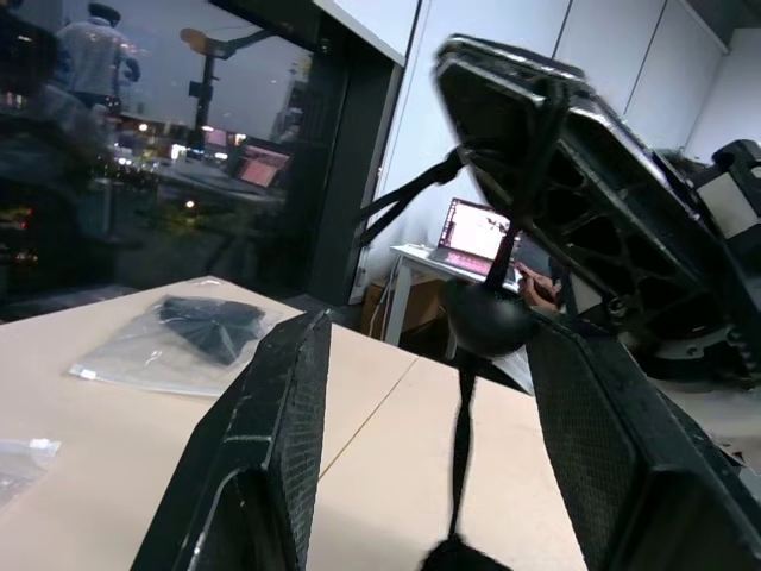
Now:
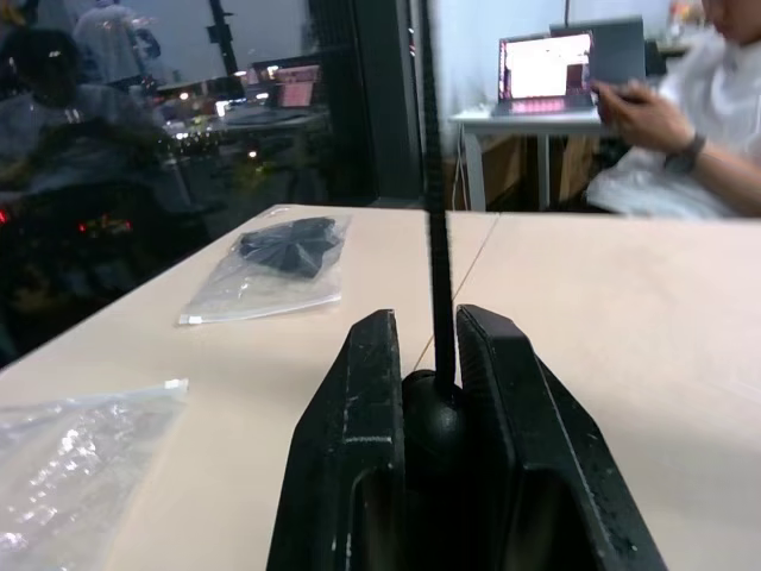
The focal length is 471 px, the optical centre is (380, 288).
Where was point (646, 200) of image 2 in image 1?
hidden
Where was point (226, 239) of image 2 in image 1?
[148, 295]
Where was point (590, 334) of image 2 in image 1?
[476, 503]
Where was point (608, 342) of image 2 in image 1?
[490, 514]
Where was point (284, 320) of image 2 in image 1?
[186, 403]
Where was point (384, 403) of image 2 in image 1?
on the gripper
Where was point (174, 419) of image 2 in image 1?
[29, 487]
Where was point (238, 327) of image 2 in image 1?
[134, 396]
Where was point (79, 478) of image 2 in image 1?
out of view
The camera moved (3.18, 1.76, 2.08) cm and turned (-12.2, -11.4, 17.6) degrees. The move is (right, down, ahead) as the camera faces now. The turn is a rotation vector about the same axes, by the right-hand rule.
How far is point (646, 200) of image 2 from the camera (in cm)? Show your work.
In image 1: hidden, so can't triangulate
Depth ≈ 84.7 cm
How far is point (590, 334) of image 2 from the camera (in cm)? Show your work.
In image 1: (476, 503)
Lens distortion: small
Without the rotation = (476, 503) rotated by (12.2, 11.4, -17.6) degrees = (616, 351)
Shift in x = 616 - 590 = 26 px
Pixels from centre = 616 - 380 = 236 px
Depth = (focal length * move right - pixels from centre * move ahead) / shift = (471 * 3.18 - 236 * 2.08) / 26 = (1497.78 - 490.88) / 26 = 1006.9 / 26 = 38.7 cm
